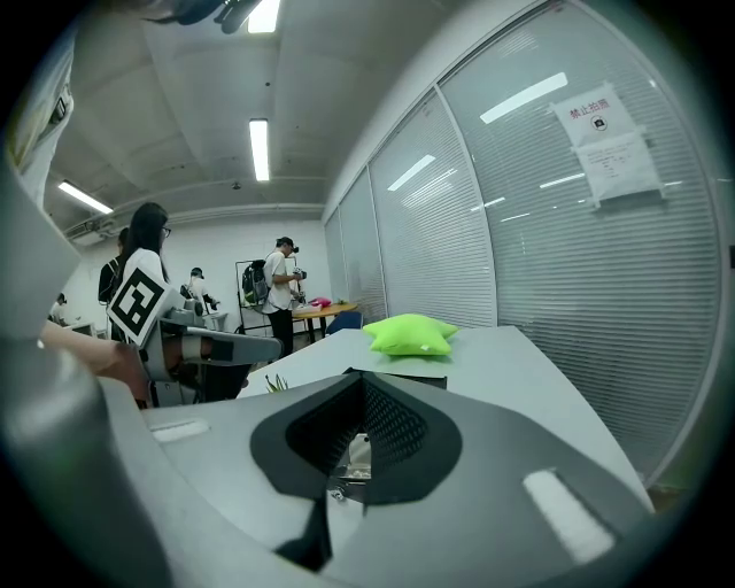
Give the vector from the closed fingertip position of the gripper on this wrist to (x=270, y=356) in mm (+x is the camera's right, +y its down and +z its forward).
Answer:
(-95, 17, 58)

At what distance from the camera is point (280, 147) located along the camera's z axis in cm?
209.5

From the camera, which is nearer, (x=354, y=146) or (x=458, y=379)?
(x=458, y=379)

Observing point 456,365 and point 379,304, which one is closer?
point 456,365

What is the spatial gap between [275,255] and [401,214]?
130.6 cm

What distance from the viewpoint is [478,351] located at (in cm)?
53.8

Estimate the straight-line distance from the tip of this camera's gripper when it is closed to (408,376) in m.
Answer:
0.31

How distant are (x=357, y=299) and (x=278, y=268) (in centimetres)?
108.2

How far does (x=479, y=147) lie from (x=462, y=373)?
1.07 m

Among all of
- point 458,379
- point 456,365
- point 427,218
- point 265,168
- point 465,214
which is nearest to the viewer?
point 458,379

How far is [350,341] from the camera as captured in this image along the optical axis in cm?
85.8

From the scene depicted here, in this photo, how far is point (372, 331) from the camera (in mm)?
690

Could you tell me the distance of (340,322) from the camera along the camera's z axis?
1.40 meters

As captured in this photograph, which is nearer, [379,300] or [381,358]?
[381,358]

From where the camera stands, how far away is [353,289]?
2427mm

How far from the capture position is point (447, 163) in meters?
0.86

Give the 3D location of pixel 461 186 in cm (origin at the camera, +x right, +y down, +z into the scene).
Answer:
(53.4, -59.3, 83.0)

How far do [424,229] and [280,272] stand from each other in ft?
4.75

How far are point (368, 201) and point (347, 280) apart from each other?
3.937ft

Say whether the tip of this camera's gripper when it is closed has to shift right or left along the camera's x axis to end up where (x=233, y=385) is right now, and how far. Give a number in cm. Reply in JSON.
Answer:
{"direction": "left", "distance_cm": 14.3}

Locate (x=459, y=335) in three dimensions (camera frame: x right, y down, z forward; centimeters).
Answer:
(42.1, 20.4, 72.0)

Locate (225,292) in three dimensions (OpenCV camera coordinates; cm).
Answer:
(-261.5, 2.5, 270.1)

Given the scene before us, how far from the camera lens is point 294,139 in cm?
202.2

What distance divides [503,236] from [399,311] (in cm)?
103.4

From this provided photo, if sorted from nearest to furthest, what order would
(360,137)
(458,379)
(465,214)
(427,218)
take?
(458,379)
(465,214)
(427,218)
(360,137)

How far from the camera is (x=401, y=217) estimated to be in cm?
134.2

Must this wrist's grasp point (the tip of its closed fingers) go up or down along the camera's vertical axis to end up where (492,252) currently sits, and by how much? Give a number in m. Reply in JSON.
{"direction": "up", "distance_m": 0.248}
